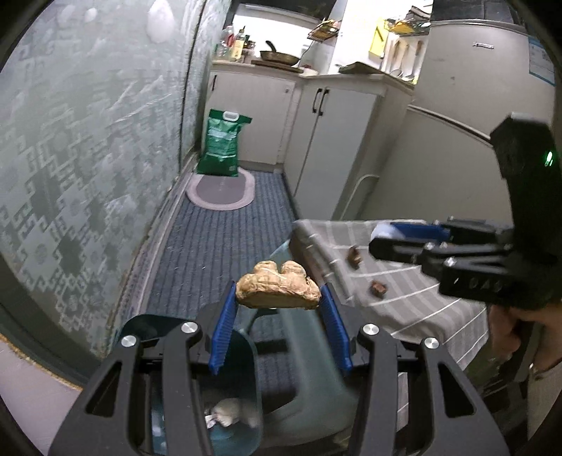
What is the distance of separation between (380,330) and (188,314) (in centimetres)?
63.8

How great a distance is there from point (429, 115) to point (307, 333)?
523 millimetres

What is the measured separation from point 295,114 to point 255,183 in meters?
0.534

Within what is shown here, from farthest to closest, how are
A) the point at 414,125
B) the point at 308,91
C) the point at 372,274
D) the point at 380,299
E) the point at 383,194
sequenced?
1. the point at 308,91
2. the point at 383,194
3. the point at 414,125
4. the point at 372,274
5. the point at 380,299

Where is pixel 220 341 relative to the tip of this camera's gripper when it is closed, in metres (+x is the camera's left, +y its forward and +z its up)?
(0.024, -0.053, -0.010)

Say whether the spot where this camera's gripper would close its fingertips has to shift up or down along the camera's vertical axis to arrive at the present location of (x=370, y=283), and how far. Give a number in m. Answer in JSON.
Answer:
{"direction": "down", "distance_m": 0.022}

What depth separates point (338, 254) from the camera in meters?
0.243

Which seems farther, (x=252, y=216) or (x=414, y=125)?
(x=252, y=216)

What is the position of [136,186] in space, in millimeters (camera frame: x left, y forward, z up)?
(395, 497, 129)

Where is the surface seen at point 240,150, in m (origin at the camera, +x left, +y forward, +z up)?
(0.257, 1.374, 0.557)

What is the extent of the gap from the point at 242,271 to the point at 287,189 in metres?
0.721

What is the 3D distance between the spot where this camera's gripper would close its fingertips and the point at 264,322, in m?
0.562

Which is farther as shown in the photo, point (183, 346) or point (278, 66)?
point (278, 66)

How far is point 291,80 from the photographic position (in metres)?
1.101

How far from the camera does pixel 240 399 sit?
0.393m

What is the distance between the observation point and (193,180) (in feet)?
3.815

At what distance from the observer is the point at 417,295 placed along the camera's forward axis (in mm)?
221

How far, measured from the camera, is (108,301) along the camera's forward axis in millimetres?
358

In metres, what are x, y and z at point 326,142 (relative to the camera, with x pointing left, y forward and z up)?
(-0.189, 0.789, 0.355)

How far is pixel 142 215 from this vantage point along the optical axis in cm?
56.7

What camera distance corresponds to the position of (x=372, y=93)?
0.488 m

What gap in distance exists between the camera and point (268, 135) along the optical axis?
4.380ft

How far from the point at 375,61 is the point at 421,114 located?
1105 mm

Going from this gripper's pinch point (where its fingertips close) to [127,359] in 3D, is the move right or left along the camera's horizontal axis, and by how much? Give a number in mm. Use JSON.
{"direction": "left", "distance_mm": 53}

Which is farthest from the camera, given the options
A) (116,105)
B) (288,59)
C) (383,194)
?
(288,59)

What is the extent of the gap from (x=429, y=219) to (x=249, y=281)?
43.5 cm

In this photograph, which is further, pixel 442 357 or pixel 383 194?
pixel 383 194
